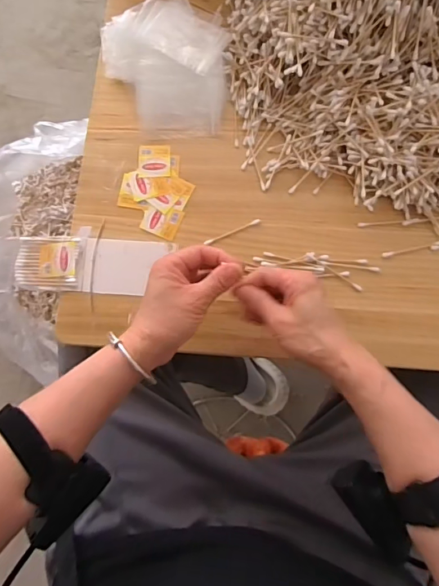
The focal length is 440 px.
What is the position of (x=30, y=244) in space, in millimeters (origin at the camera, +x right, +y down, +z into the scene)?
(-214, -59, 492)

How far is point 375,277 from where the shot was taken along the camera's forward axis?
19.16 inches

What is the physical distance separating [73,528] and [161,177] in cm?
36.6

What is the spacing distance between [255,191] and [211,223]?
6.5 cm

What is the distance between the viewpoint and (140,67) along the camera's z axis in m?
0.49

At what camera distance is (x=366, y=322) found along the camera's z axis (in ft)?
1.60

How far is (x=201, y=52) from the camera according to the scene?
19.31 inches

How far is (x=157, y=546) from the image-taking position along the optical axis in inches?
17.05

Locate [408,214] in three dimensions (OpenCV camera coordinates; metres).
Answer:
(0.212, -0.092, 0.486)

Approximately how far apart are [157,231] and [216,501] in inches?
11.24

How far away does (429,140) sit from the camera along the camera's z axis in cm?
44.3

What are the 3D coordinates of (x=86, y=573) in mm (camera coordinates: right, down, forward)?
(-114, 233, 419)

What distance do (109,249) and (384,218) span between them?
0.31m

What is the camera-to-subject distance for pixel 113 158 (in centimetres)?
50.8

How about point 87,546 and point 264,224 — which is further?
point 264,224

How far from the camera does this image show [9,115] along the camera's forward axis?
1.05 meters

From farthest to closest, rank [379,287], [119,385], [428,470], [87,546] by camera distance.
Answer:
[379,287] > [87,546] > [119,385] > [428,470]

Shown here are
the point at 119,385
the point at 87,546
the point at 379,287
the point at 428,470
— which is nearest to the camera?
the point at 428,470

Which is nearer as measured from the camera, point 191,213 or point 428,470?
point 428,470

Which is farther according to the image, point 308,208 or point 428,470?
point 308,208

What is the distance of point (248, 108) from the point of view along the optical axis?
1.632 ft

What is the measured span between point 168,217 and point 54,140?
1.499ft

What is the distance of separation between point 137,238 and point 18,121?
78.4 cm
